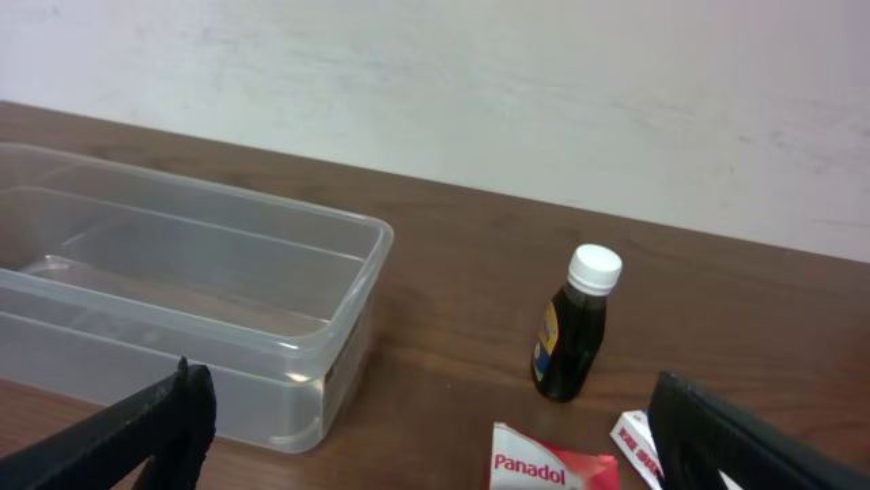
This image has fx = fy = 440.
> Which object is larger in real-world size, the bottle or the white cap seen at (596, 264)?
the bottle
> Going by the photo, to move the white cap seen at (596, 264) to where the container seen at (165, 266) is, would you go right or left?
left
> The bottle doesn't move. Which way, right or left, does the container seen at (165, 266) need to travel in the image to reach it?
right
